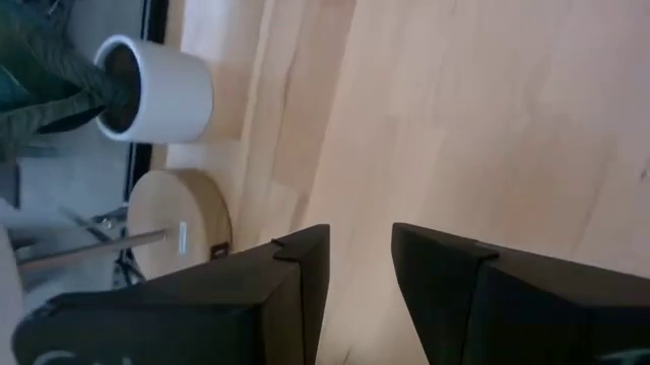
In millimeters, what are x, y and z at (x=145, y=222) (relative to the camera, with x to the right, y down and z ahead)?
(-194, 41, 348)

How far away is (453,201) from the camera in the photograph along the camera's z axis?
229mm

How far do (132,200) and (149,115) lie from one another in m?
0.113

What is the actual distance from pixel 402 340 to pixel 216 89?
0.293 meters

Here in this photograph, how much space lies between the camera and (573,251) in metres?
0.196

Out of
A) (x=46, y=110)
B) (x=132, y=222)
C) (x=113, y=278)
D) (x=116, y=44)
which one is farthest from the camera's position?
(x=113, y=278)

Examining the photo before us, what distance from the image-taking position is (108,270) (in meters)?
0.454

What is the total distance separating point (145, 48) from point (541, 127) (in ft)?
1.059

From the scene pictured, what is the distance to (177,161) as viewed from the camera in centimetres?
37.7

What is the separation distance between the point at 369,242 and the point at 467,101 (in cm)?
12.6

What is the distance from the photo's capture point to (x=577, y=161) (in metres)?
0.193

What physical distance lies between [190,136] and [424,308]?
0.326 m

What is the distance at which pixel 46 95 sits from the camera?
23.6 centimetres

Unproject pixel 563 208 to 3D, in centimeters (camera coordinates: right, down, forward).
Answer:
(14.3, 1.5, 19.7)

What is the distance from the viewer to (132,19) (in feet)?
1.285

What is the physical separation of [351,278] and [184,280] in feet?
0.763

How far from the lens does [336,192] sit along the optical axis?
274 mm

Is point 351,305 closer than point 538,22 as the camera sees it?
No

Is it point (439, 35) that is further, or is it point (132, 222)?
point (132, 222)

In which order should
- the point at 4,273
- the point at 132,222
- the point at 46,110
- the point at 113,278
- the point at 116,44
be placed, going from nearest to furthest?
the point at 4,273 < the point at 46,110 < the point at 116,44 < the point at 132,222 < the point at 113,278

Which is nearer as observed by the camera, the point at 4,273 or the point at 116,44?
the point at 4,273

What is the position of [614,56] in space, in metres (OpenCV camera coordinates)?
(0.162, -0.072, 0.183)

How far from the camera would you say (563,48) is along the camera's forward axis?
0.638 ft
